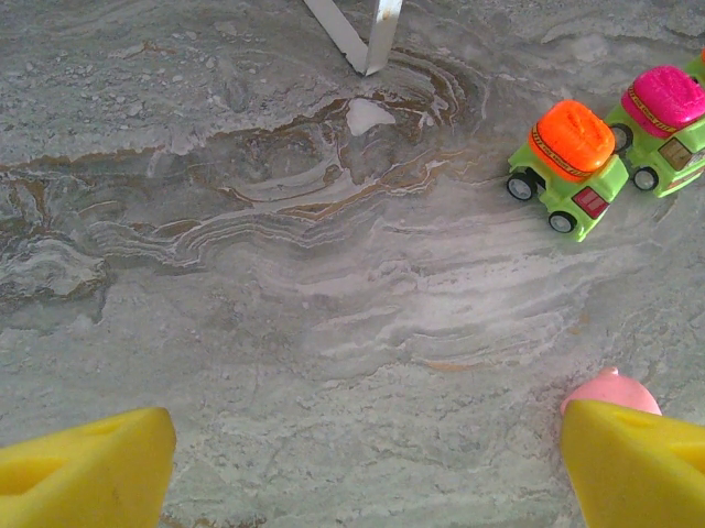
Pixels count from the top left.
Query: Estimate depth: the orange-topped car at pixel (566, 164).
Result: 16.6 cm
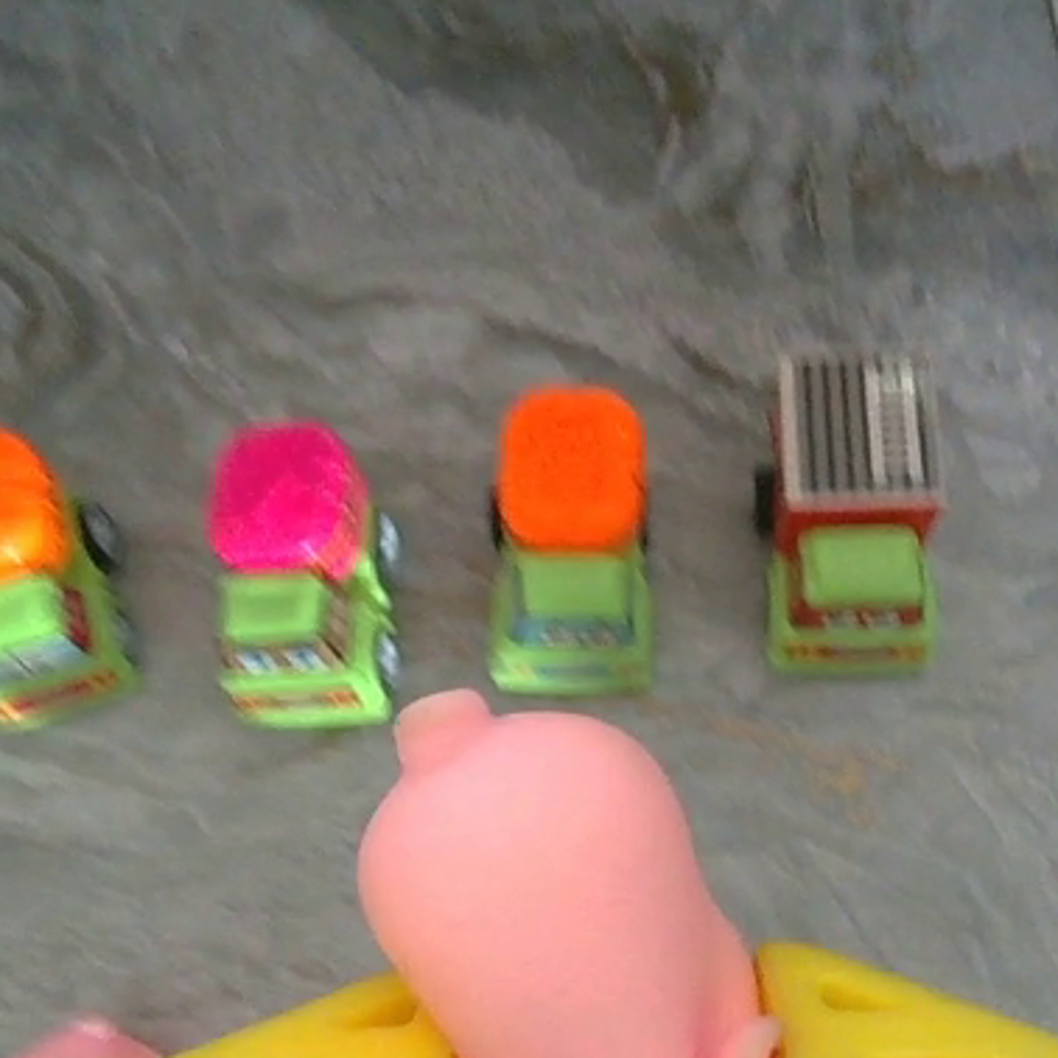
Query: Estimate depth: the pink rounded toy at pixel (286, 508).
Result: 19.0 cm
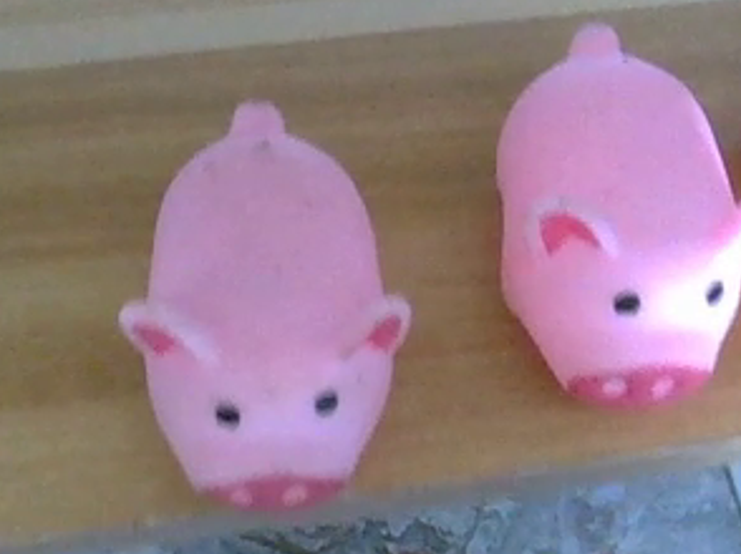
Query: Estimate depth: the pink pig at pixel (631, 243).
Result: 11.7 cm
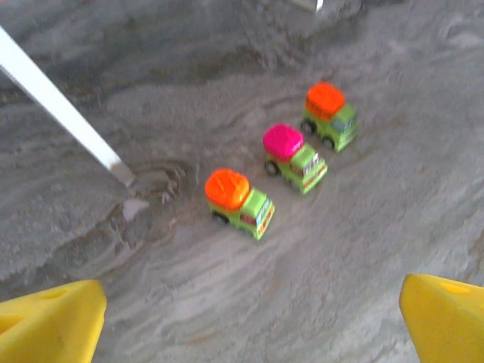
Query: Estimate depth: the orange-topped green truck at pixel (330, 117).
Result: 23.7 cm
